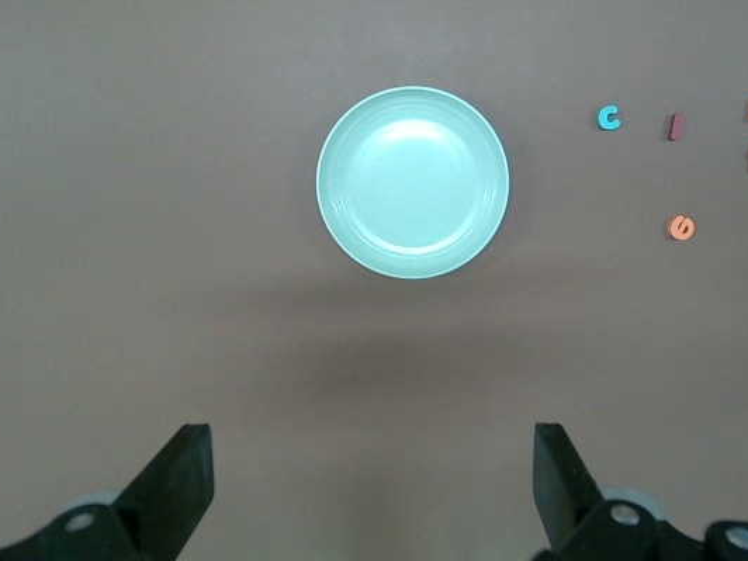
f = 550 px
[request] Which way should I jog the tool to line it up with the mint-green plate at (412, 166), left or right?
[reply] right
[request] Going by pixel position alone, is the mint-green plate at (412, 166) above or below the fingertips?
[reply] above
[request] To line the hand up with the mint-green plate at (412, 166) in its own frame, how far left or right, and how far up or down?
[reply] 1.3 cm to the right, 9.2 cm up
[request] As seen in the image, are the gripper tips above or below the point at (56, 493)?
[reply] above
